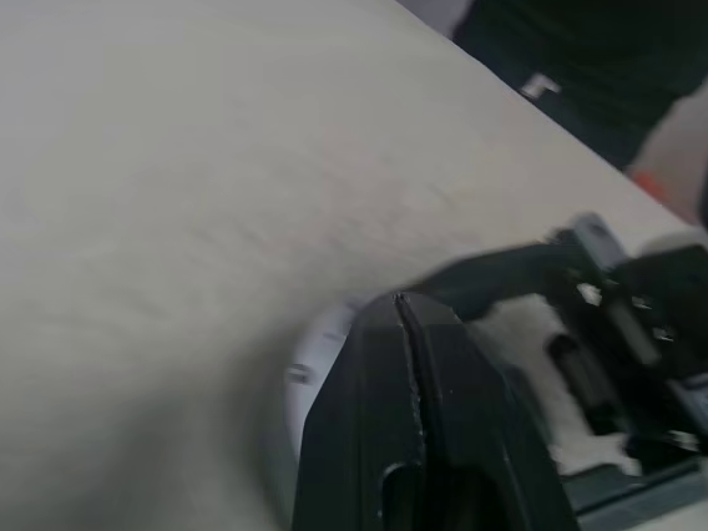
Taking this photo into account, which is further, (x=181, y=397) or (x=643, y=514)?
(x=181, y=397)

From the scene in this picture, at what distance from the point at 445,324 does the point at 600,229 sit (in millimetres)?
106

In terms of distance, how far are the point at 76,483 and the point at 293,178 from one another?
0.171 metres

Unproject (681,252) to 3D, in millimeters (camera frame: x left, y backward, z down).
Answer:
(-90, -136, -4)

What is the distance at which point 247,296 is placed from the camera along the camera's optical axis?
0.612 ft

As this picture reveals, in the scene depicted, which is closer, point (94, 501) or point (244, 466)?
point (94, 501)

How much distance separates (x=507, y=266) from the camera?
0.514 feet

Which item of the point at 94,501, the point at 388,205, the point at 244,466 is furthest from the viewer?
the point at 388,205

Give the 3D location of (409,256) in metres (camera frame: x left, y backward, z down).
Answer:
(-0.028, -0.251, -0.005)

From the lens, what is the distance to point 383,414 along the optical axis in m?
0.063

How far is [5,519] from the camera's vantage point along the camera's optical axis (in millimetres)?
111

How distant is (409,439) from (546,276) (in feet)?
0.377

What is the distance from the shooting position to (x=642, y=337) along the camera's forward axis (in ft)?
0.437

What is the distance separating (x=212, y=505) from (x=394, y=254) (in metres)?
0.147

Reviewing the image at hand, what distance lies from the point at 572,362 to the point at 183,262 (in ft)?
0.461

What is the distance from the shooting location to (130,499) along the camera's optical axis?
0.124 m

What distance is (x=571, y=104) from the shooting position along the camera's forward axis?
2.891ft

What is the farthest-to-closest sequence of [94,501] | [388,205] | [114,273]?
[388,205] → [114,273] → [94,501]

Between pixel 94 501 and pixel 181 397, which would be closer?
pixel 94 501

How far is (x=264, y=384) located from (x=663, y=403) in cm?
11.9

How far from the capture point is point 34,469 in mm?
120

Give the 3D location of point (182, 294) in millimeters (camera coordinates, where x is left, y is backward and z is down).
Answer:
(61, -174, 11)

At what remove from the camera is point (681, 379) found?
0.125 m
